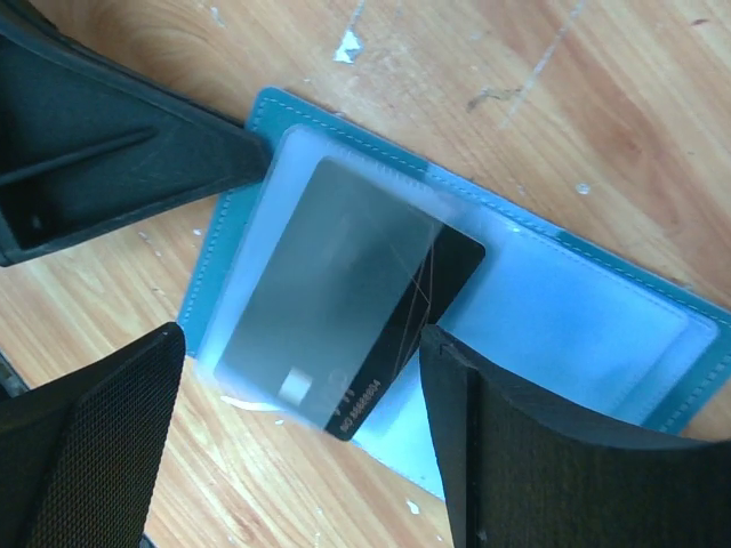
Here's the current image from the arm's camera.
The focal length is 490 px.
Input: How far back from the lens is the point at (472, 337) (centimetres)? Number only.
Output: 16.3
Input: How far from the camera would you say the point at (281, 215) is (centimetres)? Number only.
Output: 16.3
Input: How far is the point at (210, 466) from me, looking through this camera (centimetres)? Number only.
Output: 21.3
Input: Tell me the distance from the viewpoint to the point at (17, 217). (Unit: centimetres) Number only.
Output: 13.3
Input: please estimate depth for the point at (42, 459)
(Unit: centimetres) Number only.
Output: 6.9
Input: Which object has the greater depth, the point at (14, 256) or the point at (266, 348)?
Output: point at (266, 348)
